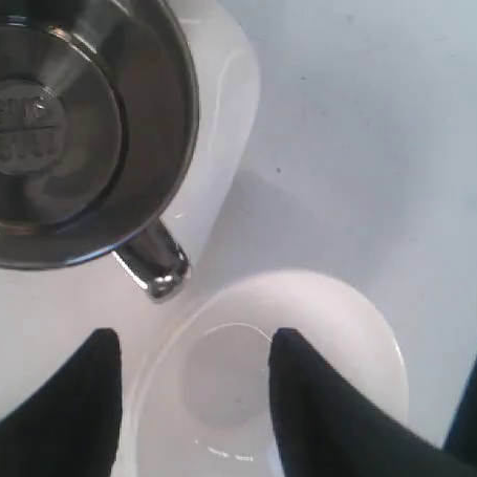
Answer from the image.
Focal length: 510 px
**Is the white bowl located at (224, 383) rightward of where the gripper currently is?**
Yep

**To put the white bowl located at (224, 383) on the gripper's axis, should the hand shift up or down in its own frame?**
Down

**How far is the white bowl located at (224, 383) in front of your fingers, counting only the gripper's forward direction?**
About 9.9 centimeters

